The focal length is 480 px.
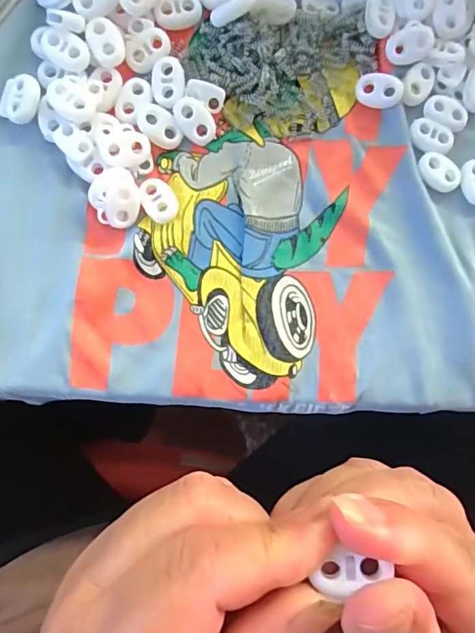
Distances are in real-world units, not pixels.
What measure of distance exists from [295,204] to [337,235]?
0.025m

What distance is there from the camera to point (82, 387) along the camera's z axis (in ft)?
0.722

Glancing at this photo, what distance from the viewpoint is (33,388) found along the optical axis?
218 mm

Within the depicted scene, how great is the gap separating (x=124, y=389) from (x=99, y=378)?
1.2 cm

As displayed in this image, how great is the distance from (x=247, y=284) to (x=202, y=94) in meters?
0.092

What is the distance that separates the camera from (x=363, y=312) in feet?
0.764

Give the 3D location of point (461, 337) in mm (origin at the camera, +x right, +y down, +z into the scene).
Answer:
(108, 10, 233)

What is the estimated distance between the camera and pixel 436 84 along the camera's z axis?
0.243m

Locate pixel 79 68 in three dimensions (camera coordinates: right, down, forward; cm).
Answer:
(-7.1, -11.2, 21.8)

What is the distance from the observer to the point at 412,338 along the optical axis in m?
0.232

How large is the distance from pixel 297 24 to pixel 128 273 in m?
0.147

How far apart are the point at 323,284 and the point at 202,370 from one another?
0.071 metres

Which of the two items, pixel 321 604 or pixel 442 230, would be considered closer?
pixel 321 604

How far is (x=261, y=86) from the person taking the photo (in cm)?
22.9

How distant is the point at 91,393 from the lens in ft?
0.725

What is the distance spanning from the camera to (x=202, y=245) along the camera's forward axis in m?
0.227

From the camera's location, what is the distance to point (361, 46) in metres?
0.236

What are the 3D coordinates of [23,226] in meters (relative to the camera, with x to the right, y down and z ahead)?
(-0.098, -0.042, 0.222)

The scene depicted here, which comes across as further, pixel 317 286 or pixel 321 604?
pixel 317 286

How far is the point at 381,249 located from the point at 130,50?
0.493ft
